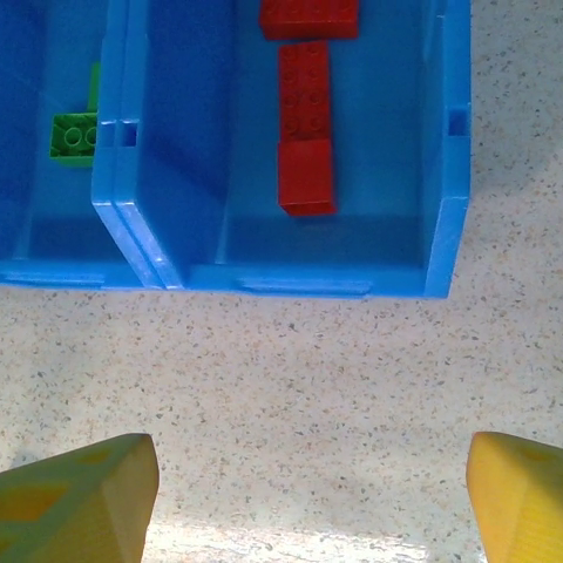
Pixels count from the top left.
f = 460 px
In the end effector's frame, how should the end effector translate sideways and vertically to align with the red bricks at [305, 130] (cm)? 0.2 to the left, 3.3 up
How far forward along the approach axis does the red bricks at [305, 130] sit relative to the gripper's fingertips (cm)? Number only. 22.6
